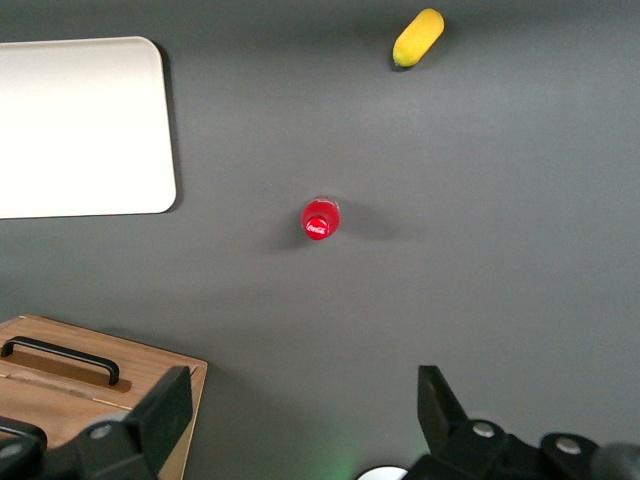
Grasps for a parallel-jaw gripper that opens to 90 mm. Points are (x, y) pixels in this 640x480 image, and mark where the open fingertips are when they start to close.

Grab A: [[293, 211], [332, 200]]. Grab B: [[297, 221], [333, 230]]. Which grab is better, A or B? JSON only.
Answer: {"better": "B", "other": "slips"}

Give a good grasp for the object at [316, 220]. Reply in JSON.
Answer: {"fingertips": [[295, 214], [338, 227]]}

